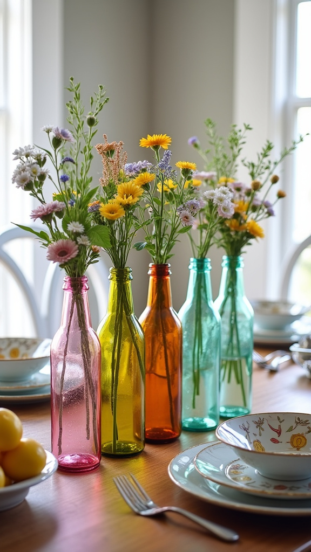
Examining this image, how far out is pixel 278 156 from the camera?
9.75 feet

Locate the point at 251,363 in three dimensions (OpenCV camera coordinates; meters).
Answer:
(0.17, 0.16, 1.09)

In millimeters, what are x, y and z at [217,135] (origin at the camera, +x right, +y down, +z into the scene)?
(307, -702, 3027)

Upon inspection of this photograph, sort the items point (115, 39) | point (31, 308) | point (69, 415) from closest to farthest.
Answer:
point (69, 415)
point (31, 308)
point (115, 39)

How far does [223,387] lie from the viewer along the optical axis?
1.08 meters

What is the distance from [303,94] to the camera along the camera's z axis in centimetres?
296

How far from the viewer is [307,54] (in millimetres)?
2961

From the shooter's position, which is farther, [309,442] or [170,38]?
[170,38]

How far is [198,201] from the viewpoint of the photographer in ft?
2.87

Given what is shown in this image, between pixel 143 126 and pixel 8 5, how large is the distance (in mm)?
1013

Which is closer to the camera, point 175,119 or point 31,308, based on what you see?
point 31,308

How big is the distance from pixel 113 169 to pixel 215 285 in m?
2.39

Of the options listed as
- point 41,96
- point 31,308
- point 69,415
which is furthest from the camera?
point 41,96

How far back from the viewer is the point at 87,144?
74 centimetres

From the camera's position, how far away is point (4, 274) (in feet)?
8.84

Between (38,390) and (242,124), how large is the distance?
2.08m

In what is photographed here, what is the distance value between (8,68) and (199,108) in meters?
1.03

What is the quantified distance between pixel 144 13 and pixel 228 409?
273cm

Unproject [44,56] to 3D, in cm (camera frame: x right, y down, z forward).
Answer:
(-46, -92, 254)

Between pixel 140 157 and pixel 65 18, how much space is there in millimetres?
825

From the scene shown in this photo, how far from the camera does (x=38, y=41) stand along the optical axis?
2.52 m

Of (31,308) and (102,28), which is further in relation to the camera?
(102,28)

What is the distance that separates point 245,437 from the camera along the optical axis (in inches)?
30.2
